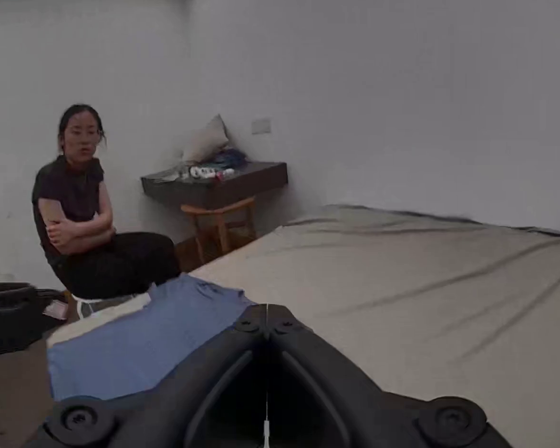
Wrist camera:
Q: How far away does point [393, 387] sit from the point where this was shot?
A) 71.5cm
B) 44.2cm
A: B) 44.2cm
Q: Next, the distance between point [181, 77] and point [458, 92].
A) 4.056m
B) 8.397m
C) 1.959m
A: C) 1.959m
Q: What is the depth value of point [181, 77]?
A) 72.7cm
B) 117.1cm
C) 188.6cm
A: C) 188.6cm
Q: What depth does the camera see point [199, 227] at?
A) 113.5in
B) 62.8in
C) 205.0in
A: B) 62.8in
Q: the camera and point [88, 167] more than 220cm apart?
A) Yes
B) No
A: B) No
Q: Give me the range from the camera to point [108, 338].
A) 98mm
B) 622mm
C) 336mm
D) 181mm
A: B) 622mm
